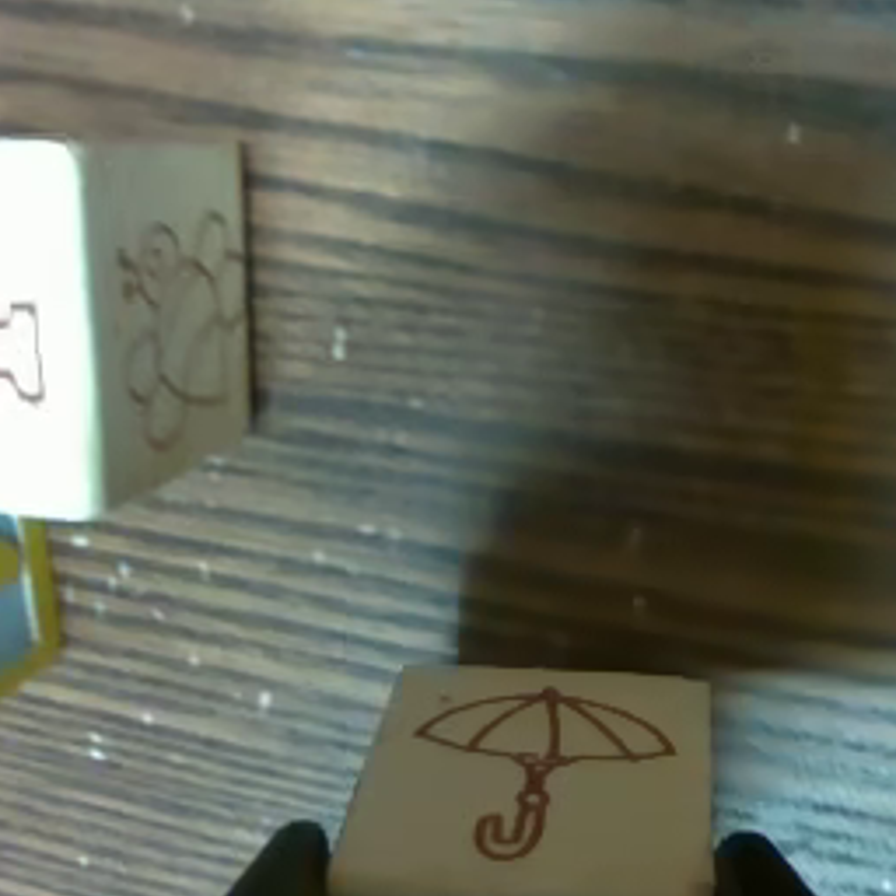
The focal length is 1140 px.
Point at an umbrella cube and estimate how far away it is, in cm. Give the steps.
Location: (519, 866)
Edges: (330, 889), (708, 889)
Size in the image = 708 - 330 = 378 px
True size ≈ 2.7 cm
Depth = focal length * true size / size in the image = 1140 * 2.7 / 378 = 8.1 cm
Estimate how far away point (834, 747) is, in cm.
11.7
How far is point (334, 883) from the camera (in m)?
0.082
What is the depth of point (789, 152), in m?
0.102
